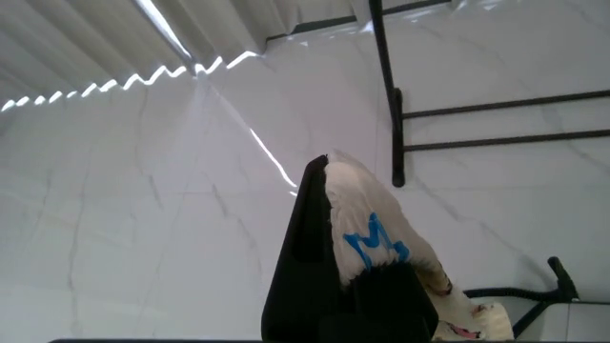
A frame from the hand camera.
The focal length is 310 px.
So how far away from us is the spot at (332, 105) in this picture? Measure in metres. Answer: 1.292 m
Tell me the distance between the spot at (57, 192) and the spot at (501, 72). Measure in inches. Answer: 83.5 in
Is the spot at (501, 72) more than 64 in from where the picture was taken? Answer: no
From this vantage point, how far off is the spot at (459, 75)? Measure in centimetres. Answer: 114.8 cm
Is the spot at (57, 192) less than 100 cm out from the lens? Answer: no
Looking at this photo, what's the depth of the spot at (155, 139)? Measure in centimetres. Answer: 156.0 cm
